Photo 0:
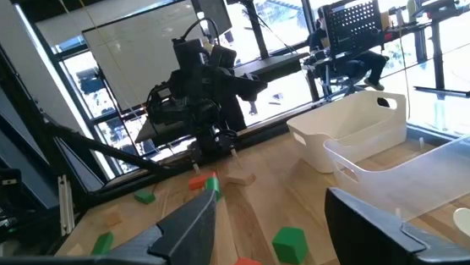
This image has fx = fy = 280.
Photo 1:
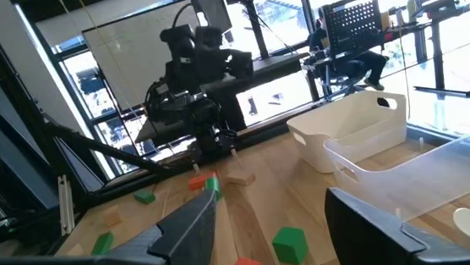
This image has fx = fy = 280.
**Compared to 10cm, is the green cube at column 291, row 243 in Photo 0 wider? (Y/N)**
N.

